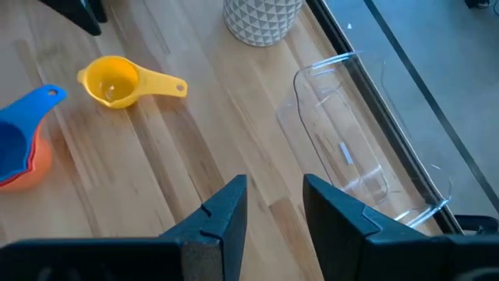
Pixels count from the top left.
Estimate the gripper-frame move that brings the fingertips to the yellow measuring cup at x=117, y=81. Give it in cm. Answer in a sentence.
Answer:
To land the fingertips on the yellow measuring cup at x=117, y=81, translate the gripper 22.3 cm to the left, 0.5 cm up and 29.8 cm forward.
The blue measuring cup at x=21, y=116, left of the hand or right of it? Answer in a sentence.
Answer:
Relative to the gripper, the blue measuring cup at x=21, y=116 is on the left.
